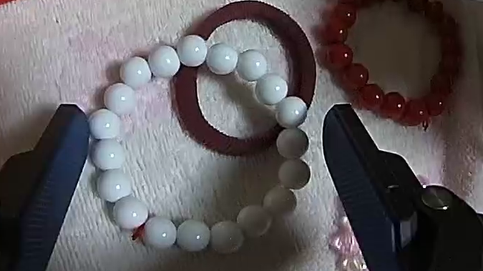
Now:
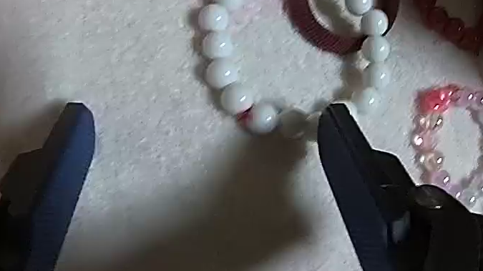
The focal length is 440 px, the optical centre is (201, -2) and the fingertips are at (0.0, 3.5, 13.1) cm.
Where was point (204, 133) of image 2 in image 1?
[103, 246]
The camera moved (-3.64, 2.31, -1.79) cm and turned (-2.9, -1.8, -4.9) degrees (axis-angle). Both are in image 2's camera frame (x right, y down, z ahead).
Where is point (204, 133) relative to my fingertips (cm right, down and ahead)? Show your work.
Same point in image 1: (103, 246)
Lens distortion: too large to triangulate
Depth by eye ≈ 12.7 cm
Right of the camera = (x - centre x) × depth / focal length = (204 - 201) × 12.7 / 440 = 0.1 cm
Down from the camera = (y - centre y) × depth / focal length = (133 - (-2)) × 12.7 / 440 = 3.9 cm
From the fingertips = (right, down, depth) - fingertips = (0.1, 3.9, 12.7) - (0.0, 3.5, 13.1) = (0.1, 0.4, -0.4) cm
Would the fingertips close on that exact spot? yes
